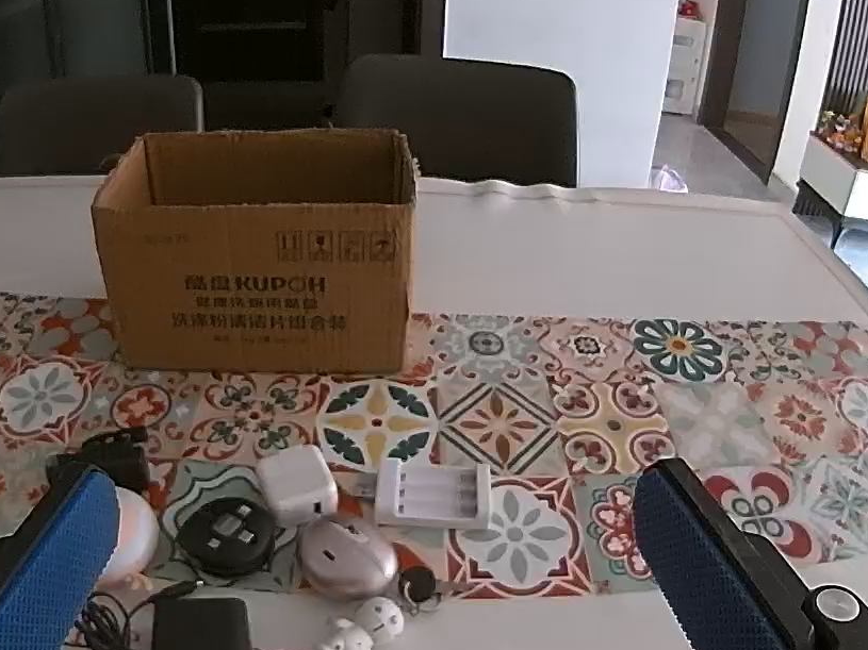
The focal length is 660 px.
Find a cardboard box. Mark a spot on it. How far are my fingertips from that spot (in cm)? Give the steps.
Where the fingertips would meet: at (378, 463), depth ≈ 12.9 cm
Cardboard box: at (247, 248), depth ≈ 44.7 cm
Ahead = object depth - fingertip depth = 44.7 - 12.9 = 31.8 cm
Right of the fingertips ≈ -8.7 cm
Down from the fingertips ≈ -6.0 cm
Total distance = √(ahead² + right² + down²) = √(31.8² + (-8.7)² + (-6.0)²) = 33.5 cm
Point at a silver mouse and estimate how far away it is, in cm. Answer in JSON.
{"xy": [348, 555], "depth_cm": 34.5}
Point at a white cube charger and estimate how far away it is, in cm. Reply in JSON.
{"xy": [295, 479], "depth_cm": 39.3}
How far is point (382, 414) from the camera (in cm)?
48.3
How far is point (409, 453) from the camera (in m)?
0.45
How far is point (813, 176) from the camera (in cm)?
229.0
